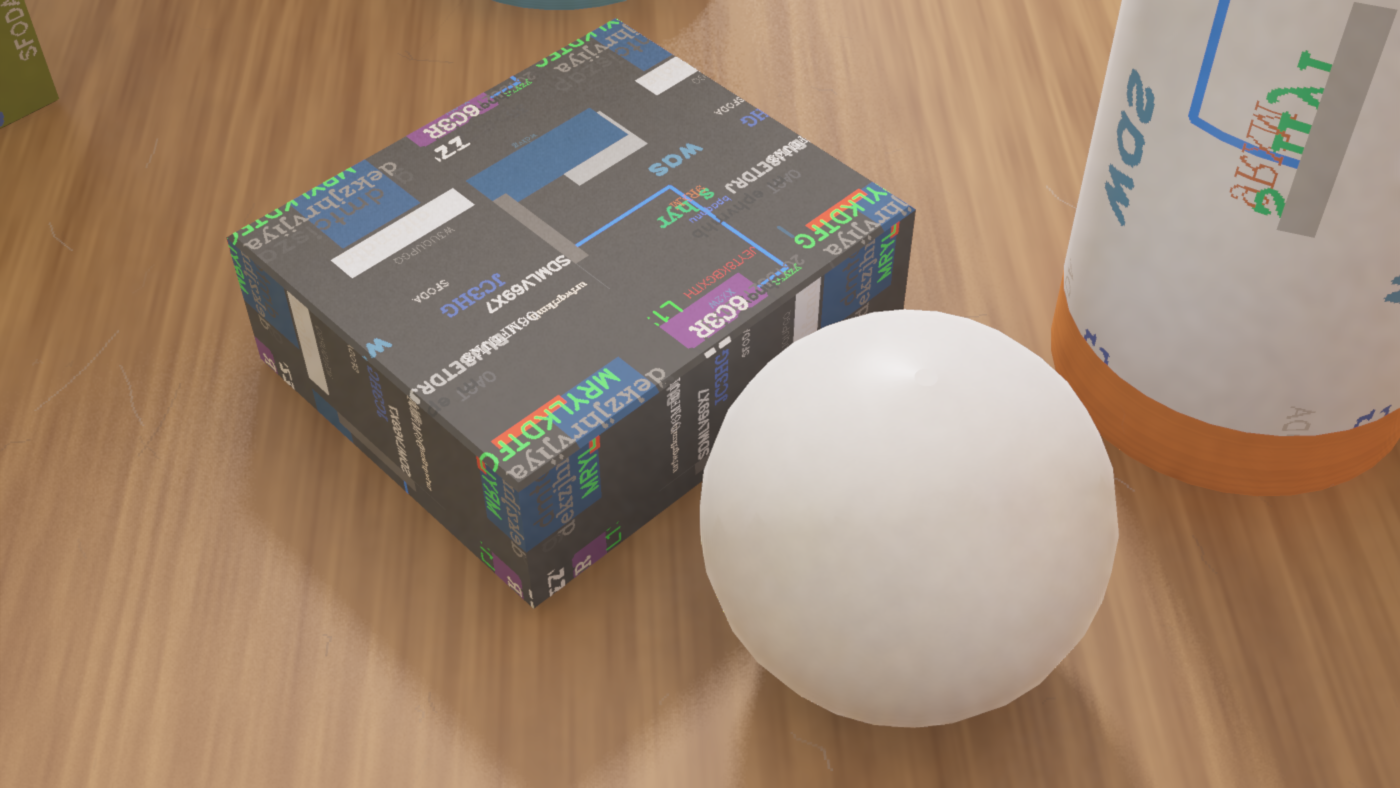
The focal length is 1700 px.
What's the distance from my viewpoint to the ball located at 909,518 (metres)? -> Its depth is about 0.205m.
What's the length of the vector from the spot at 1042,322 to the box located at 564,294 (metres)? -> I'd say 0.089m.
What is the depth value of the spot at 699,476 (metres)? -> Roughly 0.272m from the viewpoint.
